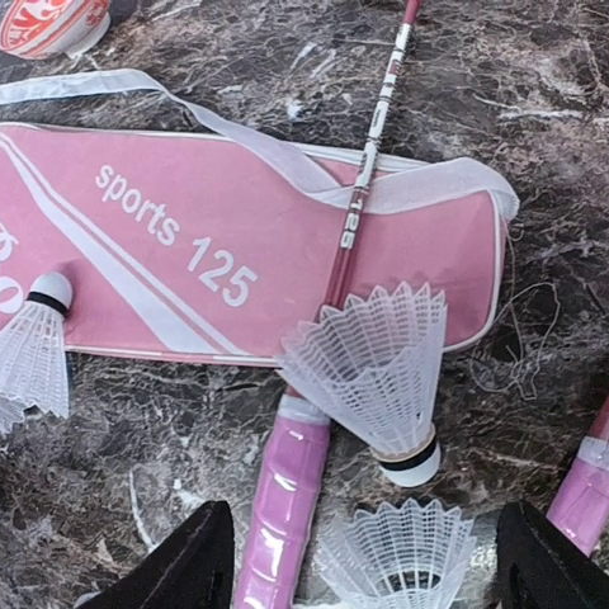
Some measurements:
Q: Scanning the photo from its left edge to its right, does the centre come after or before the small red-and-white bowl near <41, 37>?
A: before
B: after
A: B
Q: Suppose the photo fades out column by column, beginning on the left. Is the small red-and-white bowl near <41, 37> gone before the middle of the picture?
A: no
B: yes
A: B
